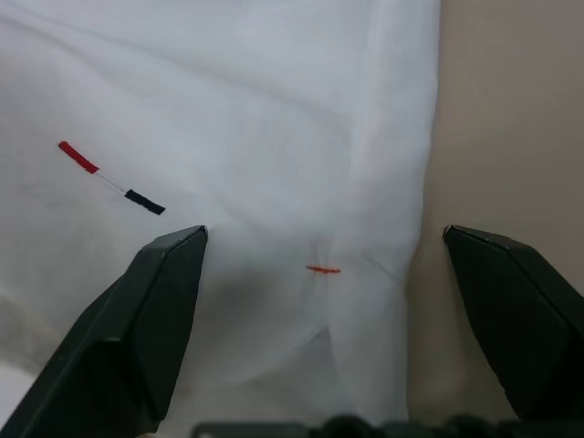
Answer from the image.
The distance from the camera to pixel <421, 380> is 9.2 cm.
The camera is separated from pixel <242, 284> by 9.9 cm.
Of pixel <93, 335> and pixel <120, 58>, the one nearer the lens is pixel <93, 335>.
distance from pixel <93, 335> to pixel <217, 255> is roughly 4.6 cm
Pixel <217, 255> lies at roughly 10.2 cm from the camera.
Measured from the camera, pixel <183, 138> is 11.3 cm away.
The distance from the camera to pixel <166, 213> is 10.7 cm.
